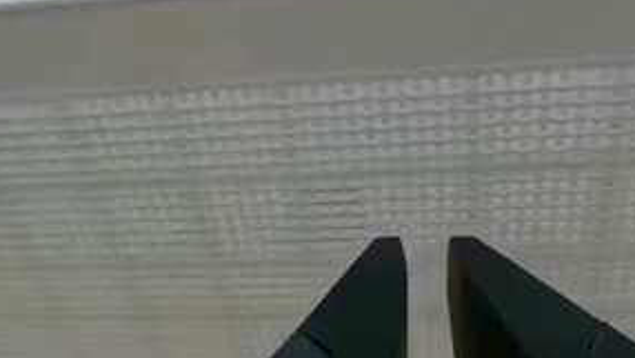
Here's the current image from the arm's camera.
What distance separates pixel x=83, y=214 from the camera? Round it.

19 cm.

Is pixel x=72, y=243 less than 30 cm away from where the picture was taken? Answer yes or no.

Yes.

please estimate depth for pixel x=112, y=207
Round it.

19 cm.

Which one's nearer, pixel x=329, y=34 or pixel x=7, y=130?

Pixel x=329, y=34.

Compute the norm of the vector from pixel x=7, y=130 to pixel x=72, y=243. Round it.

3 cm.

